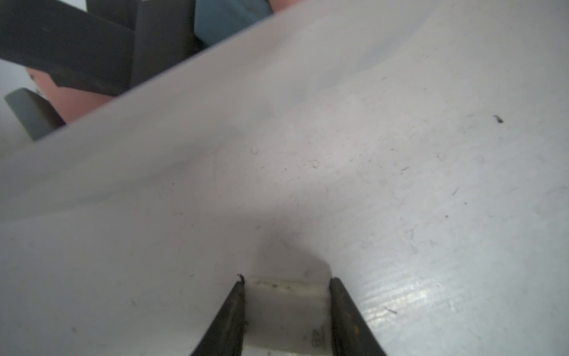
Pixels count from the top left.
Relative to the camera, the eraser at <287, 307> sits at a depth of 3.4 inches.
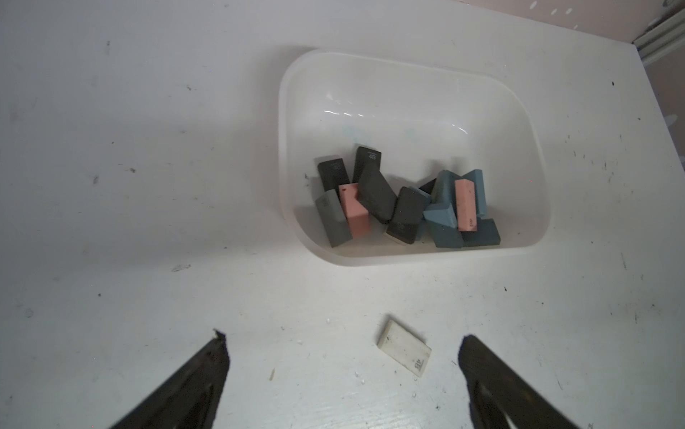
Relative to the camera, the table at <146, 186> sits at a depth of 7.8 inches.
